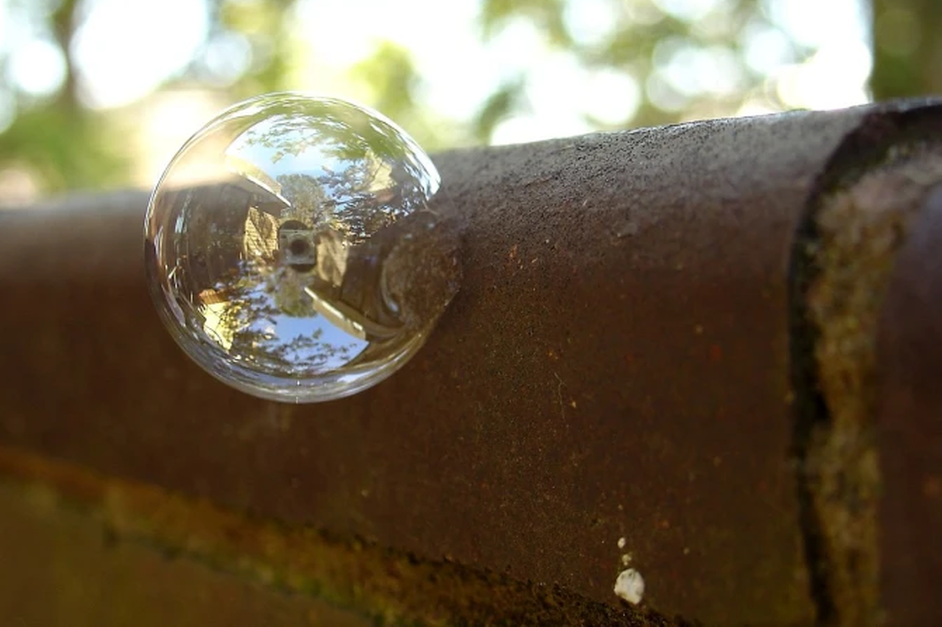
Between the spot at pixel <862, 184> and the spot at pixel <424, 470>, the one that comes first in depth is the spot at pixel <862, 184>.
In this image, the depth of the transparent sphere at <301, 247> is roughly 6.5 inches.
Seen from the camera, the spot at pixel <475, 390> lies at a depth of 6.5 inches.
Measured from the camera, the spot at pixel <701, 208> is 5.7 inches away.
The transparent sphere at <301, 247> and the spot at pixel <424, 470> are 1.2 inches apart.
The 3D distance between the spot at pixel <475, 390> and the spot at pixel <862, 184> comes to 2.0 inches.
